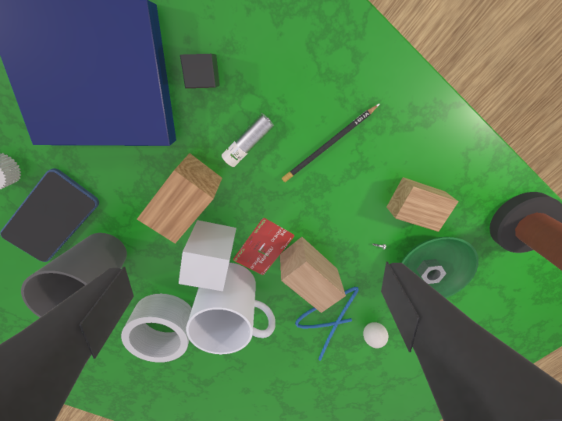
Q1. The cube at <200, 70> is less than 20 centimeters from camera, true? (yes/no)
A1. no

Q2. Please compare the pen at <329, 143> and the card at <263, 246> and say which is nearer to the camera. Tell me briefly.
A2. The nearer one is the pen.

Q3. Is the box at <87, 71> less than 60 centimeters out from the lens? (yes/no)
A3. yes

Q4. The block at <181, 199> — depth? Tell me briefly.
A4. The depth is 32.6 centimeters.

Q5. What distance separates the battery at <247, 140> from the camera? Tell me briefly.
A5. Roughly 34.4 centimeters from the viewpoint.

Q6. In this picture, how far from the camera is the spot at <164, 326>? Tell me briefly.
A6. Approximately 50.1 centimeters.

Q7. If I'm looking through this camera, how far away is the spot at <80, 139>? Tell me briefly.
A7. About 33.1 centimeters.

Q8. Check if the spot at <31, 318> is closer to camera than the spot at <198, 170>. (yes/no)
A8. no

